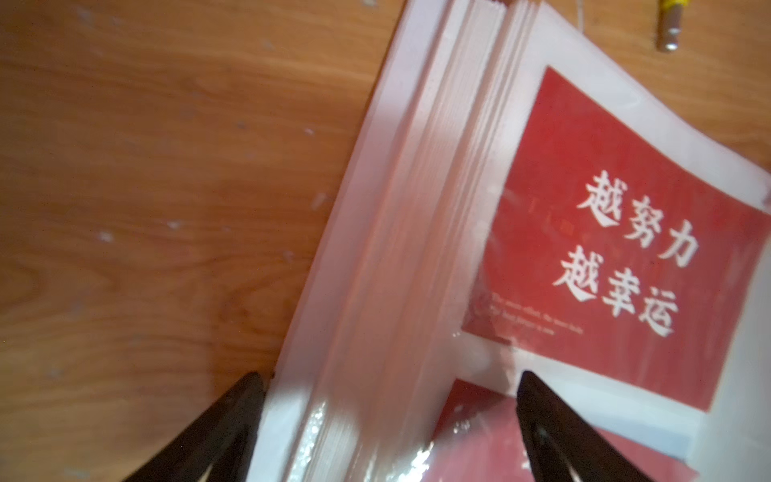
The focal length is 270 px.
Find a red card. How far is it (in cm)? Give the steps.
Location: (622, 252)
Edge pixels: (582, 367), (656, 150)
Size in pixels = √((656 − 582)² + (367 − 150)²) = 229 px
Real size ≈ 9.4 cm
Depth = focal length × real size / size in pixels = 270 × 9.4 / 229 = 11.1 cm
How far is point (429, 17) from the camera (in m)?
0.098
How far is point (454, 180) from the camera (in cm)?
9.8
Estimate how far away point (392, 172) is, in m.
0.095
